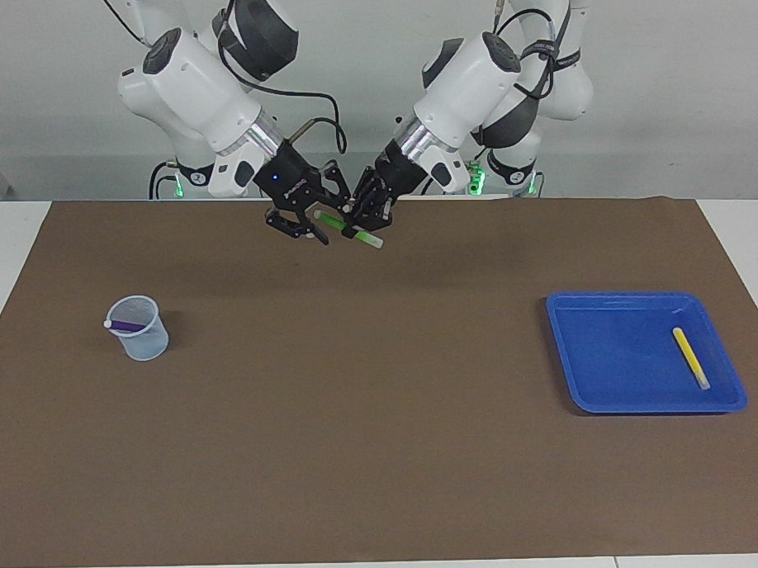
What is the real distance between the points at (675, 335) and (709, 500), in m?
0.325
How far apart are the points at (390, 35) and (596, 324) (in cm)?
107.7
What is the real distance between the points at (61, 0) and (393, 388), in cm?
143.9
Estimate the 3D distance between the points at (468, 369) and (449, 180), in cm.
42.4
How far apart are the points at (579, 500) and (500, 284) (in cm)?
45.4
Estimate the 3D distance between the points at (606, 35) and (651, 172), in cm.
68.7
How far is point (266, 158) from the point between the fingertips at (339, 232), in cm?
18.9
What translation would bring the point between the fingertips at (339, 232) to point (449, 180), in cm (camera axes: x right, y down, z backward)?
15.6, -5.7, 11.5
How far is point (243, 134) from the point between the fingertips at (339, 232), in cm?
22.9
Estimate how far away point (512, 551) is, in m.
0.792
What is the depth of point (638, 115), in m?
1.830
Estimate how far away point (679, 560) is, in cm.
79.3
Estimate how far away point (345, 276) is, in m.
1.108
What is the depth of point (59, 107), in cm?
169.2
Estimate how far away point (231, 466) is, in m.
0.866
